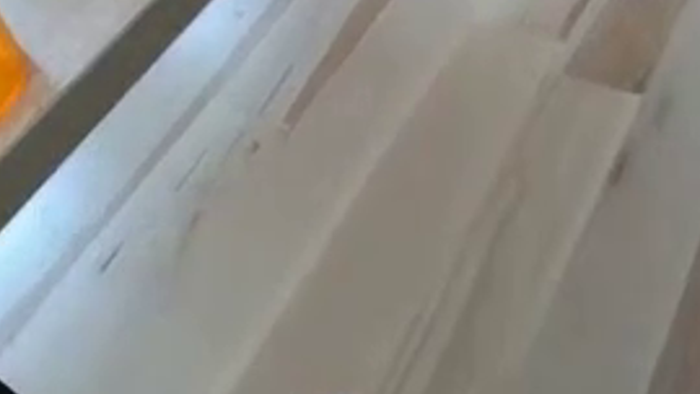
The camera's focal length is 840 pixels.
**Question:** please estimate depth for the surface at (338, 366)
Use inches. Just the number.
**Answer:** 12.0

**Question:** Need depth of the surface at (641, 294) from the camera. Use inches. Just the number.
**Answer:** 11.7

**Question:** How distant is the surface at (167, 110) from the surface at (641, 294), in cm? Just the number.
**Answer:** 22.8

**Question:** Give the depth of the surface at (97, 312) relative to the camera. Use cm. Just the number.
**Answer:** 34.3

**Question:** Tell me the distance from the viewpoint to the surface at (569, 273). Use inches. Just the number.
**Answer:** 12.2

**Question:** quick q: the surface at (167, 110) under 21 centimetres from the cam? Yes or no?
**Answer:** No.

